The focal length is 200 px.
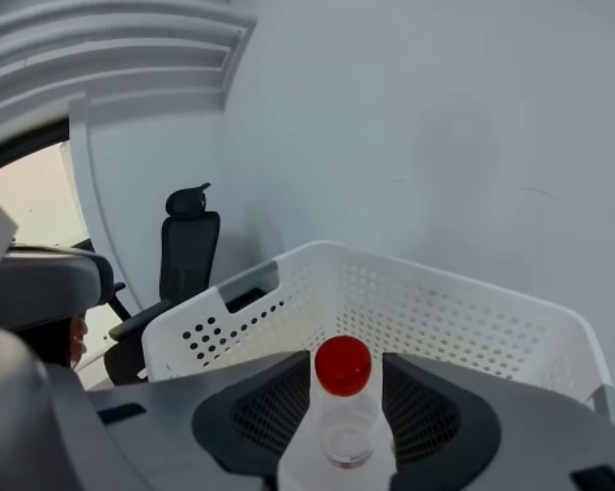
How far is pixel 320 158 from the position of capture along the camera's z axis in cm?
82.4

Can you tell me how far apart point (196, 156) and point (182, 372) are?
4.893ft

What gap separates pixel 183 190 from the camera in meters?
1.024

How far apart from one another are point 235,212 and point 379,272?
4.942 ft

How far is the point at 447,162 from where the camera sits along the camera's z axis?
0.471 metres

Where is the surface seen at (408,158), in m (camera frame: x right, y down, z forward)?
(0.315, -0.288, 0.557)

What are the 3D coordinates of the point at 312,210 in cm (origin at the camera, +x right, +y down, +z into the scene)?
(2.3, -16.9, 96.6)

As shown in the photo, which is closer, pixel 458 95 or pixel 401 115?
pixel 458 95

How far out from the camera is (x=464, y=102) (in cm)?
37.5

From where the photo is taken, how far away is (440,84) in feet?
1.313

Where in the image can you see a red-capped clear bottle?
[347, 419]

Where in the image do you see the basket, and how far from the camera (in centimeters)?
(477,319), 16.5 centimeters

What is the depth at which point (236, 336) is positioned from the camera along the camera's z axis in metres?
0.232

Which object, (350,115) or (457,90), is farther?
(350,115)

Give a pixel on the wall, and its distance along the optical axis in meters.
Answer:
(477, 109), 0.356 meters

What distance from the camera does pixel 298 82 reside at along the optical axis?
0.762m

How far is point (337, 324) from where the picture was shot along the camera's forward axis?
34.5 cm

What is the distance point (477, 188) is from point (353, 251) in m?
0.477

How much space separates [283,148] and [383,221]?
2.068 feet

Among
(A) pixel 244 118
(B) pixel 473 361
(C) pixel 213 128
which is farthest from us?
(C) pixel 213 128
